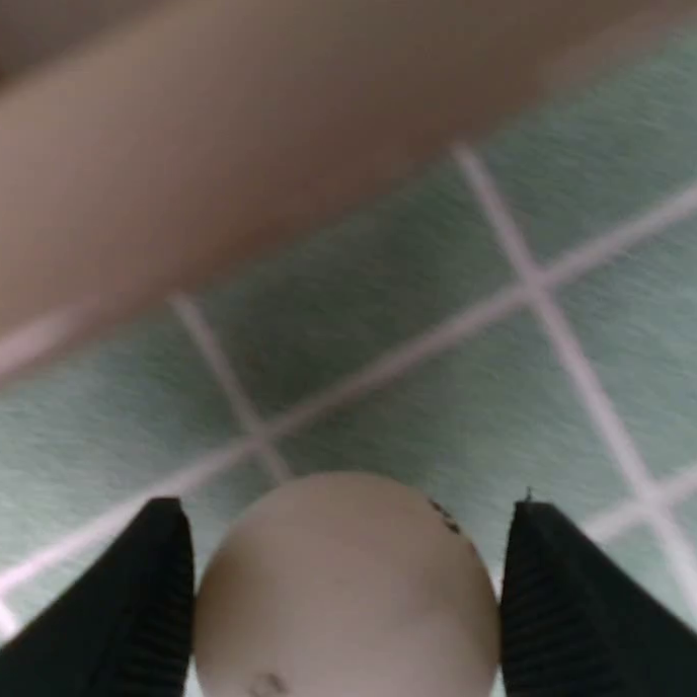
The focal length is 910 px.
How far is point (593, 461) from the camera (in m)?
0.135
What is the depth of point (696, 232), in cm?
13.3
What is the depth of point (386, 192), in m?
0.133
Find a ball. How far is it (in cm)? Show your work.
Location: (346, 602)
Edges: (201, 584), (491, 584)
Span in the image = 491 − 201 = 290 px
Physical span ≈ 3.4 cm
Distance = focal length × physical span / span in the image = 910 × 3.4 / 290 = 10.7 cm
